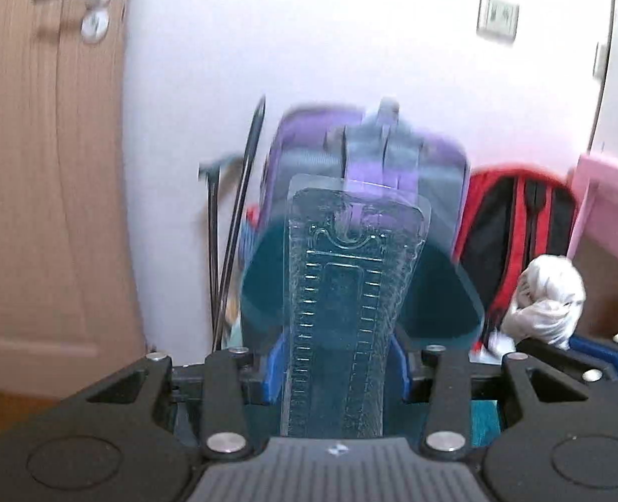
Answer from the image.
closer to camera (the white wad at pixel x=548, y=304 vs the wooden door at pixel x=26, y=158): The white wad
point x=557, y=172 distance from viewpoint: 68.4cm
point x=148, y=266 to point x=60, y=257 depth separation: 15.1cm
